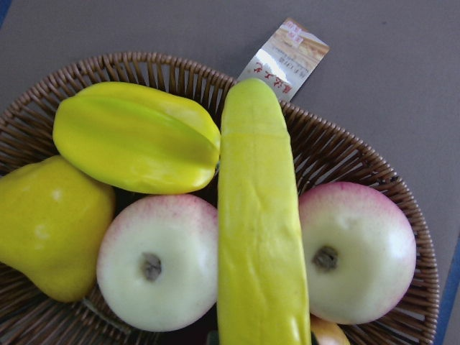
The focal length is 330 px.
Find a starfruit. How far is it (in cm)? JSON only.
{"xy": [136, 146], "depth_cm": 19.0}
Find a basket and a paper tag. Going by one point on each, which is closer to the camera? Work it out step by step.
Basket: pixel (359, 165), depth ≈ 22.6 cm
Paper tag: pixel (283, 57), depth ≈ 25.7 cm
Compare the depths: 22.6 < 25.7
Closer: basket
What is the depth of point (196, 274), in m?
0.175
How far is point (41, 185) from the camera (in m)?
0.185
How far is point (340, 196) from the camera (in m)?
0.189
